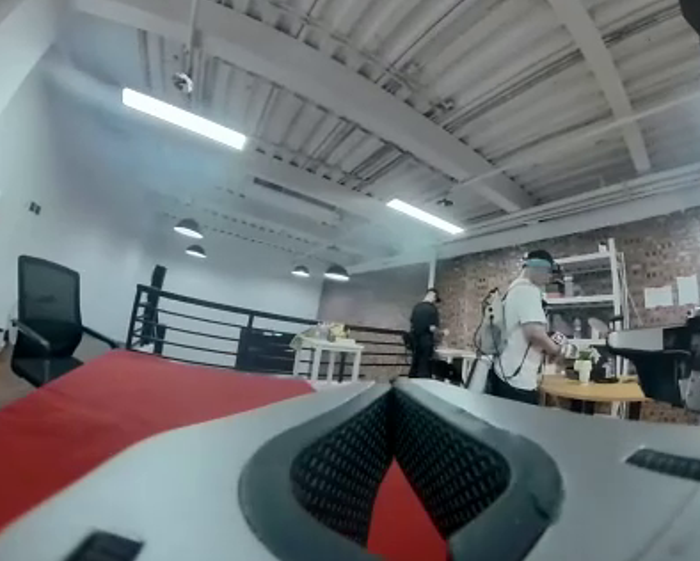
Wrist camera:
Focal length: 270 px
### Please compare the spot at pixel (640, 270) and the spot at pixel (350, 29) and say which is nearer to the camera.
the spot at pixel (350, 29)

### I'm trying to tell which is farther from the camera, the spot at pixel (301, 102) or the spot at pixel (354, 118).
the spot at pixel (301, 102)

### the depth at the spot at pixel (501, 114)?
1.87 m

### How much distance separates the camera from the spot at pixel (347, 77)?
1.78 m

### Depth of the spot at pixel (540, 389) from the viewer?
1.42 m

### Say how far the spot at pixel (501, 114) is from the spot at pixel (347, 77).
1.42 m

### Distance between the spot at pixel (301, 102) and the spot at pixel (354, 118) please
0.73 m

